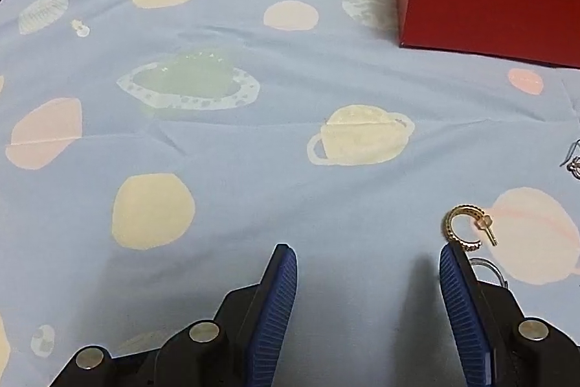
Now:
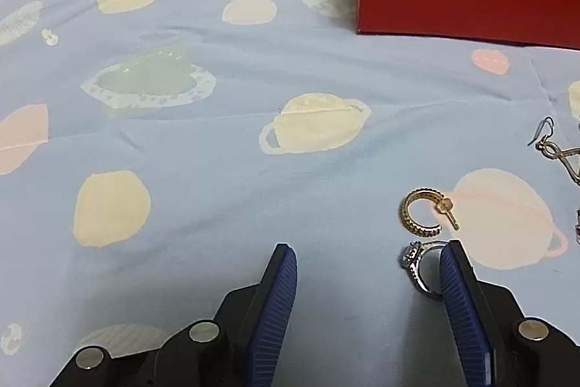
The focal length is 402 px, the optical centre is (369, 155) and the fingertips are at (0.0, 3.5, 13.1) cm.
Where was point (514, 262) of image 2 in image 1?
[544, 277]
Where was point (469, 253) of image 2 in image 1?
[505, 267]
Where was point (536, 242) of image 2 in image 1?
[565, 260]
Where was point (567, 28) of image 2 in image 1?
out of view
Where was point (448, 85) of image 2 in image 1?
[486, 104]
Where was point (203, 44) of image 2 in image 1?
[245, 47]
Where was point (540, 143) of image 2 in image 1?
[571, 164]
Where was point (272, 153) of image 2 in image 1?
[319, 164]
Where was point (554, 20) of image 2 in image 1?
out of view
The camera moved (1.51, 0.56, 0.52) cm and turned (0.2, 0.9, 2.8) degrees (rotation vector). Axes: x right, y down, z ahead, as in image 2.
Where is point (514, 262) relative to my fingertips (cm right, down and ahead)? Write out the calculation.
Match in image 1: (544, 277)
Lens distortion: too large to triangulate
Depth by eye ≈ 13.1 cm
Right of the camera ≈ 5.1 cm
Down from the camera ≈ 3.7 cm
From the fingertips = (right, down, depth) − fingertips = (5.1, 3.7, 13.1) − (0.0, 3.5, 13.1) = (5.1, 0.2, 0.0) cm
Between the fingers? no
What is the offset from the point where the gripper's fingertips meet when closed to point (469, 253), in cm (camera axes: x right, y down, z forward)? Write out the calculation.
Match in image 1: (505, 267)
Lens distortion: too large to triangulate
Depth by eye ≈ 13.2 cm
Right of the camera = (x − centre x) × depth ÷ focal length = (469 − 369) × 13.2 ÷ 402 = 3.3 cm
Down from the camera = (y − centre y) × depth ÷ focal length = (253 − 155) × 13.2 ÷ 402 = 3.2 cm
From the fingertips = (right, down, depth) − fingertips = (3.3, 3.2, 13.2) − (0.0, 3.5, 13.1) = (3.3, -0.3, 0.1) cm
Between the fingers? maybe
